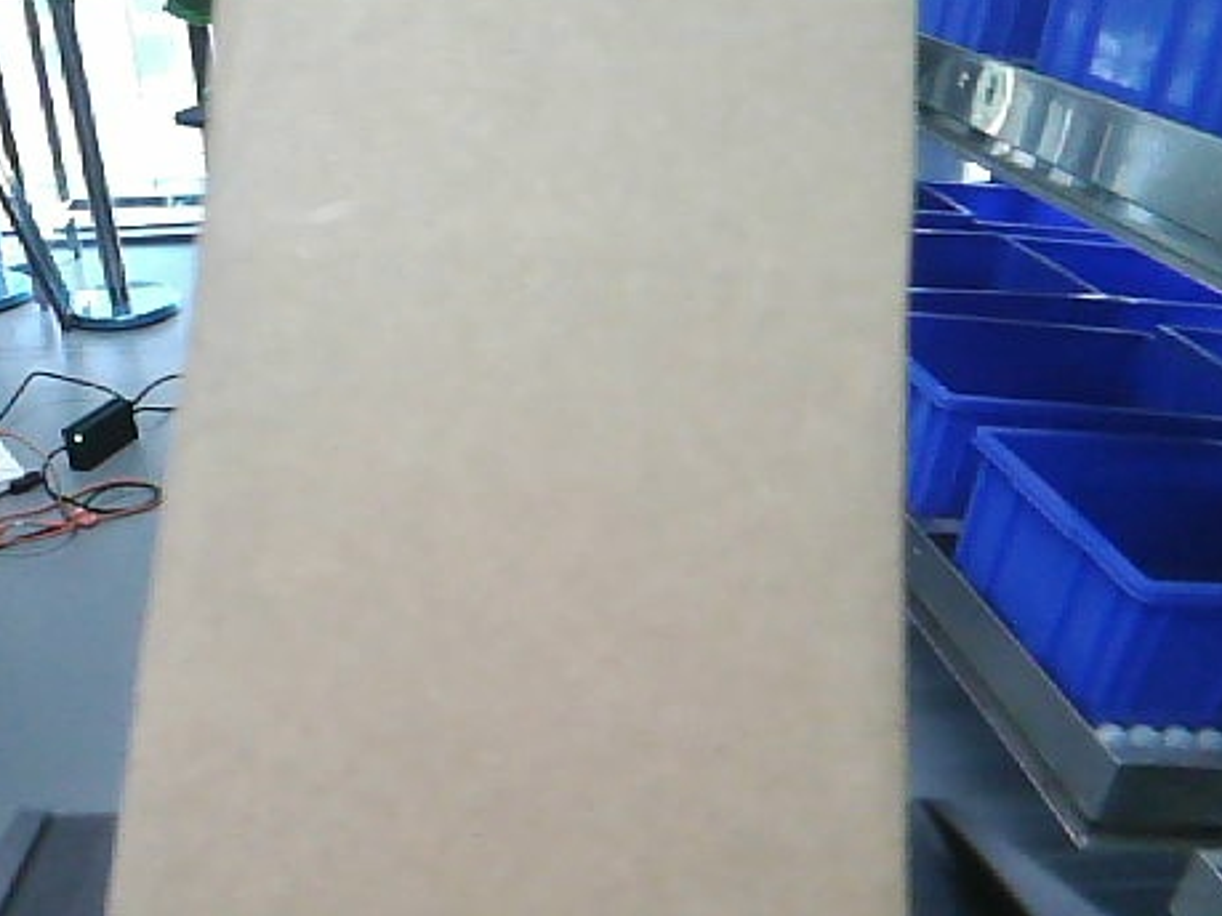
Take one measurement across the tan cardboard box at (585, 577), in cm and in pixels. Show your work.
Real span ~ 4.6 cm
Endpoints: (152, 575), (900, 580)
Span in the image = sqrt((900 - 152)**2 + (580 - 575)**2) = 748 px
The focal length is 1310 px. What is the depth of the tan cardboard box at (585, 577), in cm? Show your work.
Depth = focal length * real span / span in the image = 1310 * 4.6 / 748 = 8.1 cm
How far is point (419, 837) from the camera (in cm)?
7.6
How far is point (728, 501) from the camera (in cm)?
8.0
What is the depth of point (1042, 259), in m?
2.131
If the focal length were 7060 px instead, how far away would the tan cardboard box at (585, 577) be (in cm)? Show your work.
Depth = focal length * real span / span in the image = 7060 * 4.6 / 748 = 43.4 cm
